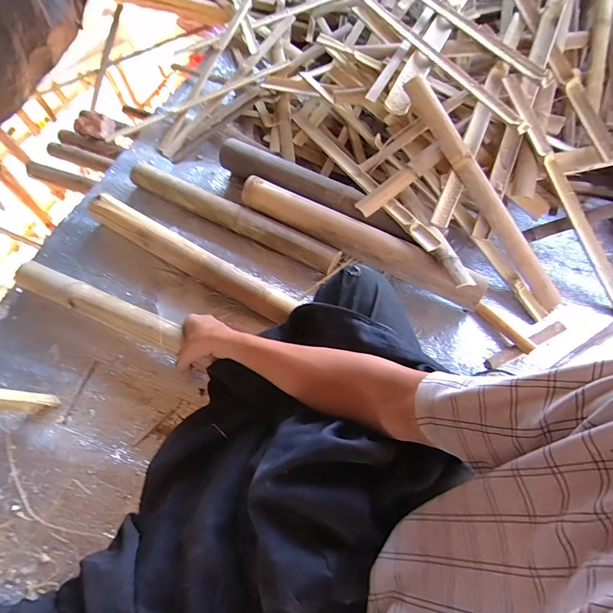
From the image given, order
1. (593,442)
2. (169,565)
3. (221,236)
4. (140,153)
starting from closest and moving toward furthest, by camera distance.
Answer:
(593,442), (169,565), (221,236), (140,153)

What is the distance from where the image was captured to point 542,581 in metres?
0.26

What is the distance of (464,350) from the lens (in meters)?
0.68

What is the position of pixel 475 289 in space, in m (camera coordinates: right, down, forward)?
(0.296, -0.030, 0.646)

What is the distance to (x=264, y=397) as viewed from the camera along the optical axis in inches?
20.15

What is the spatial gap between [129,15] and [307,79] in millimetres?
1647

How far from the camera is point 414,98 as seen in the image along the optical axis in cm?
71.8

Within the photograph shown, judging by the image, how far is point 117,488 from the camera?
0.58m

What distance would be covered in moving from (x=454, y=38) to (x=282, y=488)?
3.138ft

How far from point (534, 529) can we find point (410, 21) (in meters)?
1.10

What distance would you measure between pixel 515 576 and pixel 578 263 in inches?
28.45

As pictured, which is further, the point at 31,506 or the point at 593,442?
the point at 31,506

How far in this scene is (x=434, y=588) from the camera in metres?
0.33

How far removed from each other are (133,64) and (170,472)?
1.79 meters

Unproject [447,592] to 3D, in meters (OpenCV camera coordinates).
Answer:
(0.123, 0.247, 0.319)

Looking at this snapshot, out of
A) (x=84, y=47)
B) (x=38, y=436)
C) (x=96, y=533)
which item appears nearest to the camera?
(x=96, y=533)

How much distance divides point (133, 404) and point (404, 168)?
26.76 inches

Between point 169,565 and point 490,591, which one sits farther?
point 169,565

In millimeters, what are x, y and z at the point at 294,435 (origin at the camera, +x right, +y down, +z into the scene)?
(-15, 152, 436)

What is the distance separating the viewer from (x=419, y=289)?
75.0 centimetres

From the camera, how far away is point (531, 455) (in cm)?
27.3

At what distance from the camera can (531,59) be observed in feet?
2.49

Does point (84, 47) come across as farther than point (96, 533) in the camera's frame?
Yes
